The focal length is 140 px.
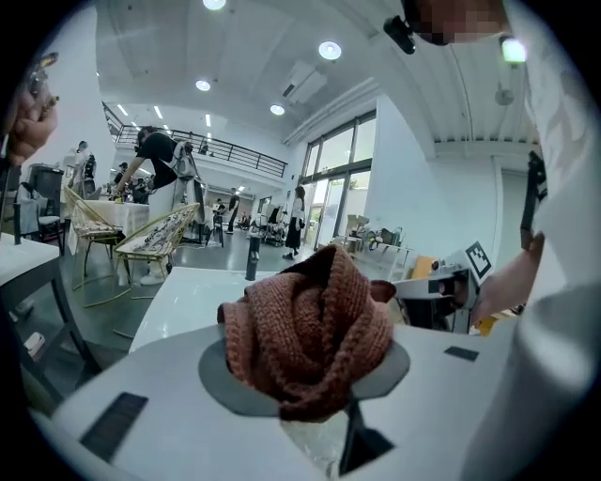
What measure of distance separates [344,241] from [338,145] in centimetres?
337.9

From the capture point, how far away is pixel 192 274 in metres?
0.44

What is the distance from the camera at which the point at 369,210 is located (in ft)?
8.82

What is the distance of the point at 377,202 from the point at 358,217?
1.945 ft

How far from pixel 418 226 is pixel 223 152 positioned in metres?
6.40

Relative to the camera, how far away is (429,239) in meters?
1.73

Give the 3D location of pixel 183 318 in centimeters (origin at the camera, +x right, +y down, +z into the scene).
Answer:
(-27.4, 17.9, 25.2)

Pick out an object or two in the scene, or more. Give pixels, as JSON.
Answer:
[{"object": "bunched cloth", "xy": [307, 329]}]

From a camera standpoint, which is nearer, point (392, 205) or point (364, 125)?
point (392, 205)

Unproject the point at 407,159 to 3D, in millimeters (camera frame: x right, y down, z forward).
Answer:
(1939, -1520, 2016)

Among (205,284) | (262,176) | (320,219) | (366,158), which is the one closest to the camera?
(205,284)

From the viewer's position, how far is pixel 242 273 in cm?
57.0

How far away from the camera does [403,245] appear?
66.81 inches

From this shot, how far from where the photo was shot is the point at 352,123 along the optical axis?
3.45m

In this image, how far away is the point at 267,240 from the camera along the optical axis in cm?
393.9

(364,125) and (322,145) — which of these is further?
(322,145)

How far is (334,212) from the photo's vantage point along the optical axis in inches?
152.28

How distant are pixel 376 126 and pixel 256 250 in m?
3.88
